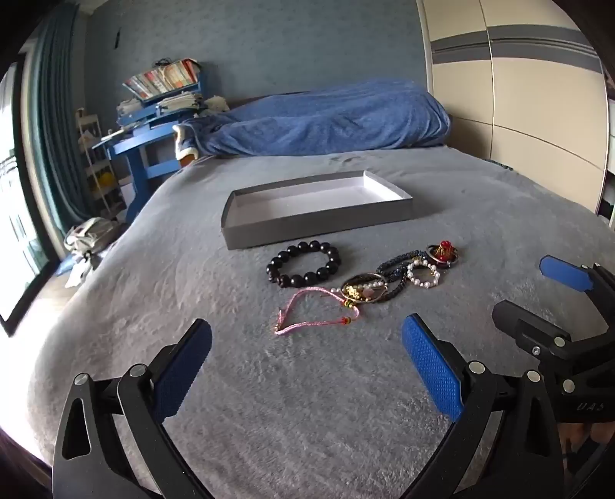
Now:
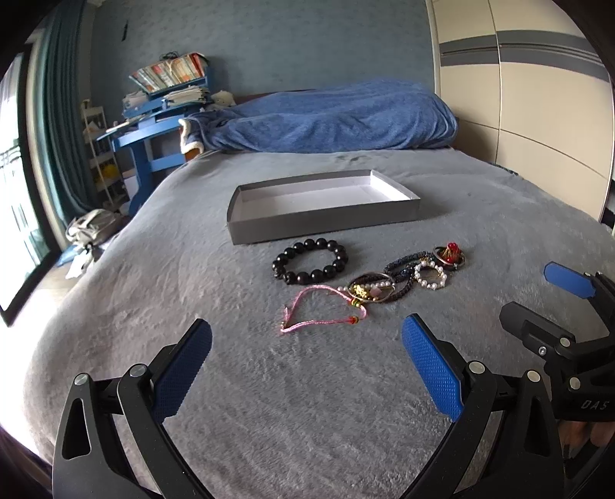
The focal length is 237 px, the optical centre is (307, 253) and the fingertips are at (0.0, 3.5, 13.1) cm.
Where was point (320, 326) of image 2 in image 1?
[314, 327]
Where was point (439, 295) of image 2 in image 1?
[432, 294]
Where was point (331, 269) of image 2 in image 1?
[324, 271]
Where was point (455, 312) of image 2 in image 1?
[449, 310]
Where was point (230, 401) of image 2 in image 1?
[227, 403]
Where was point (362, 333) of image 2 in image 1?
[355, 333]
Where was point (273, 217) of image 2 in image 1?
[267, 220]
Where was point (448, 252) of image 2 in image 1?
[441, 250]
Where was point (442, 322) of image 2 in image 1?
[436, 321]
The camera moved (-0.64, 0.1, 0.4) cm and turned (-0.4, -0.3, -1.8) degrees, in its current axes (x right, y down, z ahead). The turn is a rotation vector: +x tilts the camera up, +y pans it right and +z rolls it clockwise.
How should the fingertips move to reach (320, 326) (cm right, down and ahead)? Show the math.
In image 1: (314, 327)
Lens distortion: small
With the camera's turn undone = (314, 327) rotated by (0.4, 0.3, 1.8) degrees = (313, 325)
Shift in x = 313 - 320 = -7 px, too small to triangulate
Depth ~ 20.0 cm
Right of the camera = (x - centre x) * depth / focal length = (320 - 307) * 20.0 / 237 = 1.1 cm
Down from the camera = (y - centre y) * depth / focal length = (326 - 253) * 20.0 / 237 = 6.2 cm
From the fingertips = (right, down, depth) - fingertips = (1.1, 6.2, 20.0) - (0.0, 3.5, 13.1) = (1.1, 2.7, 6.9) cm
If I closed now, would that point be between the fingertips? no
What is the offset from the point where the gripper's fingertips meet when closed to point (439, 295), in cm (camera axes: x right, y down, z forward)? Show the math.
In image 1: (432, 294)
Lens distortion: too large to triangulate
Depth ~ 21.5 cm
Right of the camera ~ 13.6 cm
Down from the camera ~ 4.3 cm
From the fingertips = (right, down, depth) - fingertips = (13.6, 4.3, 21.5) - (0.0, 3.5, 13.1) = (13.6, 0.8, 8.4) cm
If I closed now, would that point be between the fingertips? no
